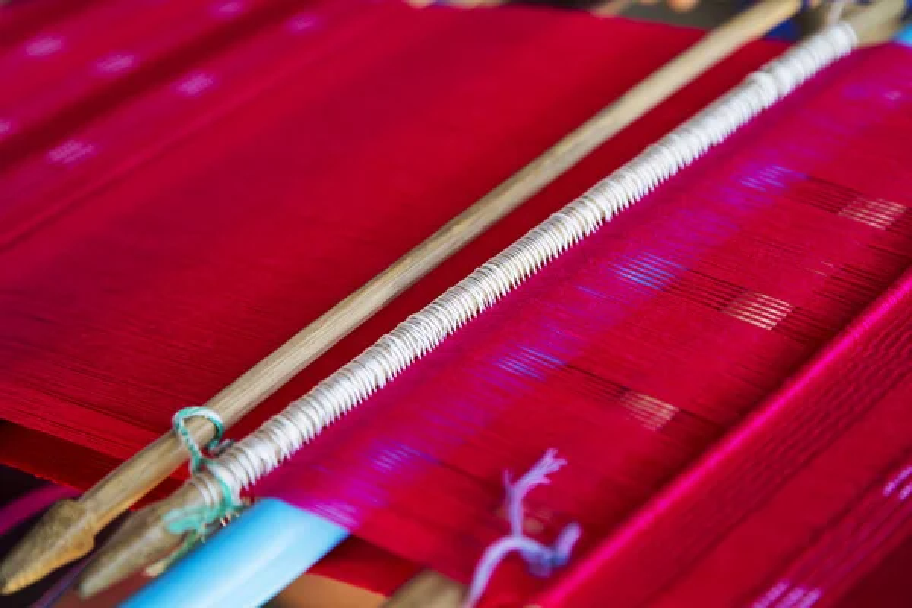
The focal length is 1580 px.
Query: In the real world, how wide is the knotted string @ [198, 461]?
Result: 2.8 cm
Query: How far is the knotted string @ [198, 461] from where the picture was taken?
Result: 76.4 cm
